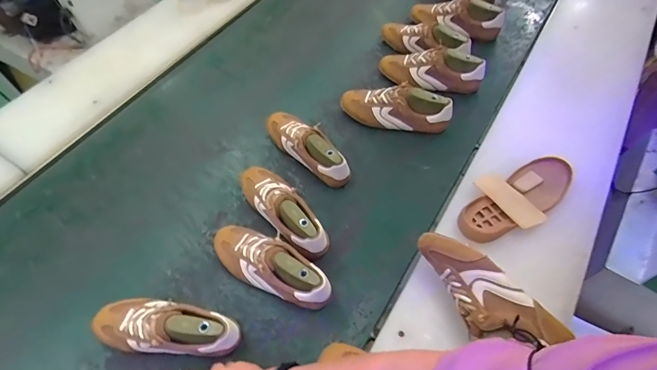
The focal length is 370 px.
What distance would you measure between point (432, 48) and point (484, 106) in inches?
8.22

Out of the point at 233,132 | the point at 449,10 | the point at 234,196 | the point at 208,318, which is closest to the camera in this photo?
the point at 208,318

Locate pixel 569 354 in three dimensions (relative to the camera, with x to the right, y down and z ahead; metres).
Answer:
(0.159, 0.112, 0.245)

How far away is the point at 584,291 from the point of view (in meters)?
0.78

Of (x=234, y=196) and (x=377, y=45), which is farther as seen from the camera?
(x=377, y=45)

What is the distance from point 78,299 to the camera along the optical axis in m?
0.70

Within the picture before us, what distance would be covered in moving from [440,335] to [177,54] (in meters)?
1.06

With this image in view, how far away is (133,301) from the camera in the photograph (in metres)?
0.67

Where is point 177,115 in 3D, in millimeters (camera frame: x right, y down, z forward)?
(-412, -189, 1011)

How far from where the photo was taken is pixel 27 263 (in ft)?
2.48

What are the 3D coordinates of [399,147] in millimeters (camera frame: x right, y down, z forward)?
(170, -90, 887)

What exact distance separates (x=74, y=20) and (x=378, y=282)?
3.857 feet

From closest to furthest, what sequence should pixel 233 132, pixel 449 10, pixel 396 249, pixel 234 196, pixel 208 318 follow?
pixel 208 318 < pixel 396 249 < pixel 234 196 < pixel 233 132 < pixel 449 10

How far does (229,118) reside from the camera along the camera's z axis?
1.01 metres

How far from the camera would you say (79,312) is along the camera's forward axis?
2.262 ft

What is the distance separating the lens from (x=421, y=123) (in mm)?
880

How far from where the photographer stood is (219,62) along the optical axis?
3.736ft

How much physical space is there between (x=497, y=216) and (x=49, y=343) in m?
0.84

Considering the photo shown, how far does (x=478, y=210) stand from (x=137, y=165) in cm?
77.5

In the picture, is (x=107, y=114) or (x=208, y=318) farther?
(x=107, y=114)

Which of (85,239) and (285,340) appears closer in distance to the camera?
(285,340)

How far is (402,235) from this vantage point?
751 millimetres

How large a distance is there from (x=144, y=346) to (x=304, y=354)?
0.27 metres
